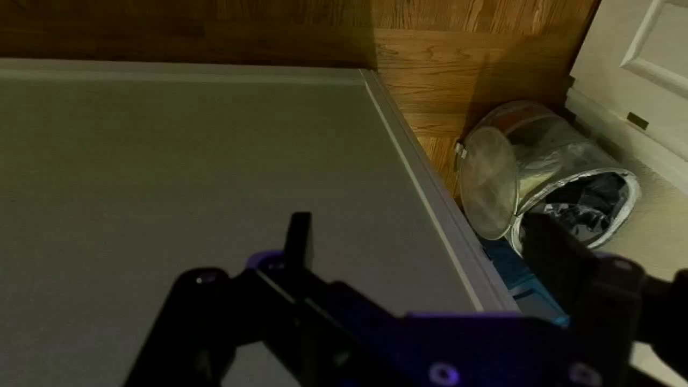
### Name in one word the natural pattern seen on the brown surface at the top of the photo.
Woodgrain

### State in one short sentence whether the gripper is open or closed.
The gripper looks open, with its dark fingers spread apart.

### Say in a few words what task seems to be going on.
Unclear, possibly reaching toward a lined bin

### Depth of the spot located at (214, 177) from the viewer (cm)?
83

